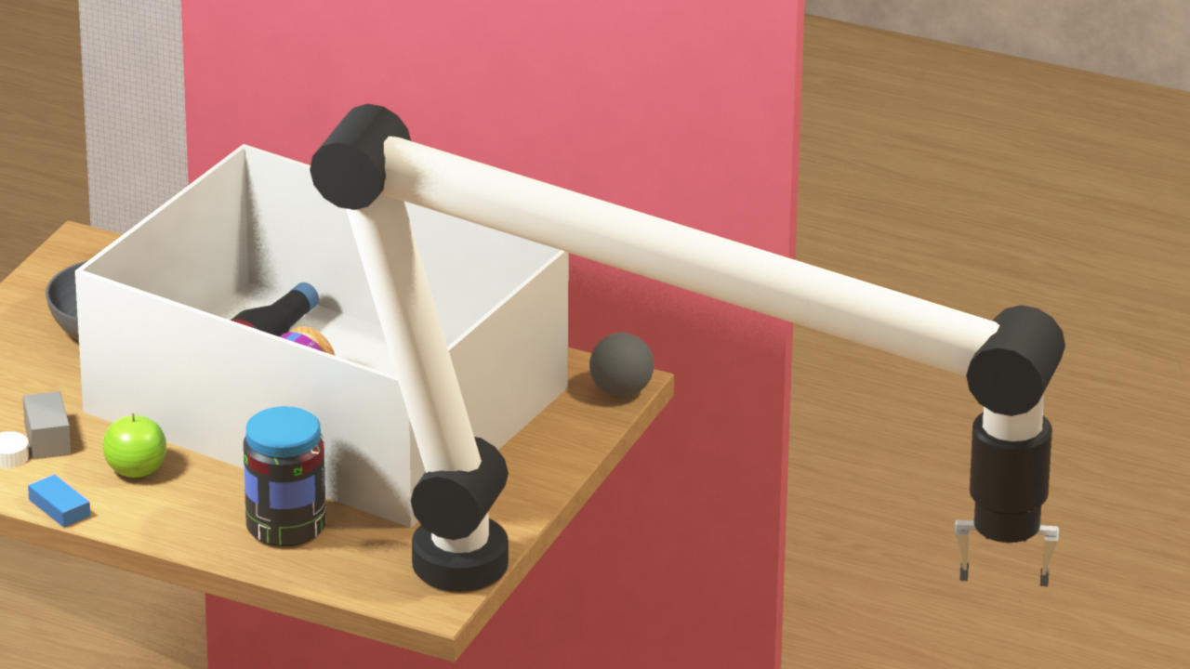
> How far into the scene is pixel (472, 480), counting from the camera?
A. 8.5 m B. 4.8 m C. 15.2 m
B
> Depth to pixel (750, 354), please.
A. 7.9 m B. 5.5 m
B
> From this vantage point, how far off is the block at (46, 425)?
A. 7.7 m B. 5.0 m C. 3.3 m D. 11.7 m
B
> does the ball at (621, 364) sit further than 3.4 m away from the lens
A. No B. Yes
B
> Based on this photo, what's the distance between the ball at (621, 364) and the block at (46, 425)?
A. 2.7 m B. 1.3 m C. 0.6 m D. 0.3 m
C
